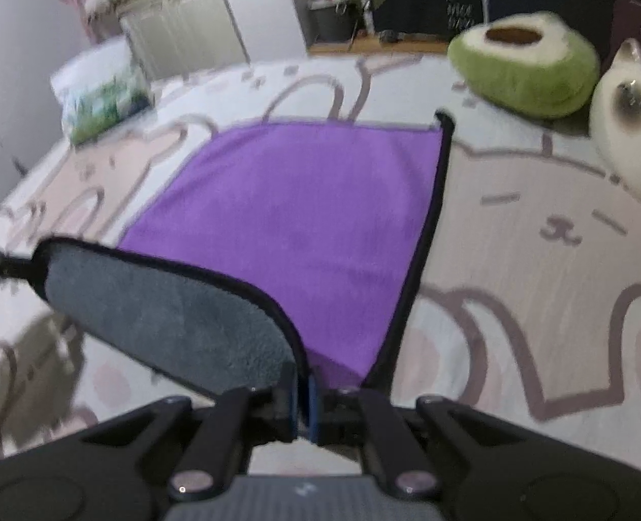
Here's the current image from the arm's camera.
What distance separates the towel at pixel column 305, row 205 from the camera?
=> 32.1 cm.
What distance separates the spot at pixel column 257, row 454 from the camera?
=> 20.0 cm.
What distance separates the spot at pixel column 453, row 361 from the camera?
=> 21.2 cm.
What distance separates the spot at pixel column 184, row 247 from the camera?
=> 32.3 cm.
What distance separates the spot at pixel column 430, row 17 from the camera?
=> 165.1 cm.
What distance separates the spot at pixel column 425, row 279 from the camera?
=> 25.4 cm.
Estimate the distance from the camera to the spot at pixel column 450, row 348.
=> 21.8 cm.
